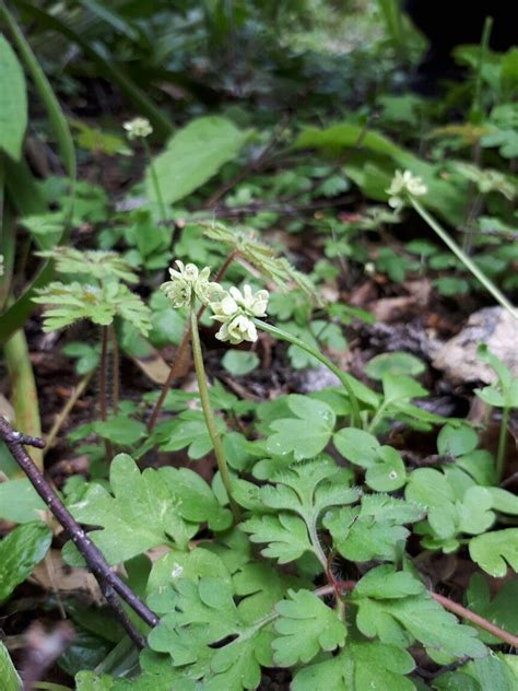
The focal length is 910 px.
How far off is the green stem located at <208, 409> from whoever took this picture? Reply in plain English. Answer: Approximately 12cm.
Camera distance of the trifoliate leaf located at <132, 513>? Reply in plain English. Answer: I'd say 12cm.
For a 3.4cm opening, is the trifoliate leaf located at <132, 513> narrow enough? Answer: Yes.
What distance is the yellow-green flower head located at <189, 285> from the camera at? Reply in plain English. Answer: Depth: 12cm.
